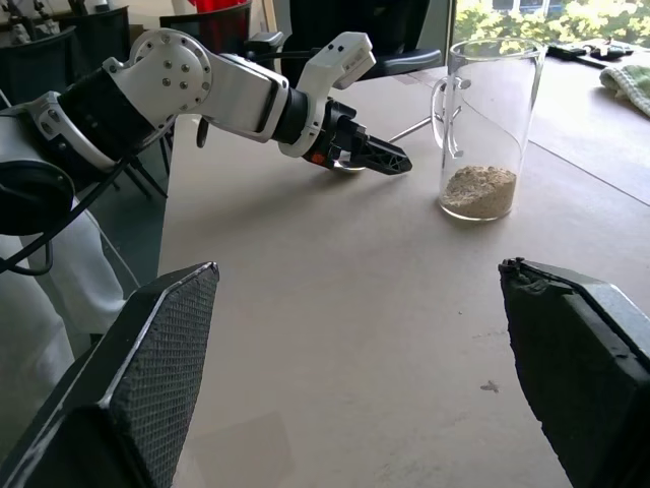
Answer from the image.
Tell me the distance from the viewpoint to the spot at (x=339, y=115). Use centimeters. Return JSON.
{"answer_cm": 37.6}

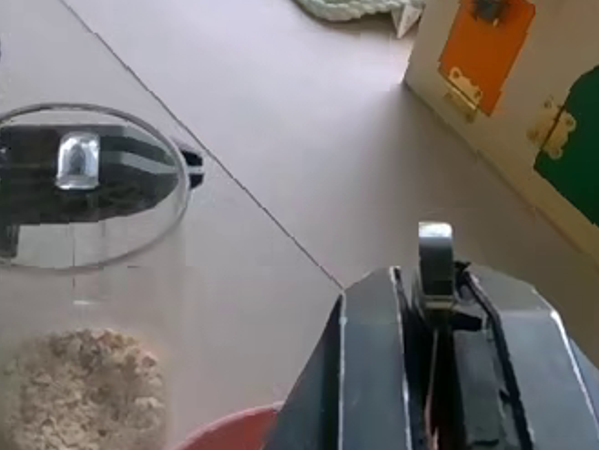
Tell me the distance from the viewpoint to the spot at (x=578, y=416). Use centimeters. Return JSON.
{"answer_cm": 6.2}

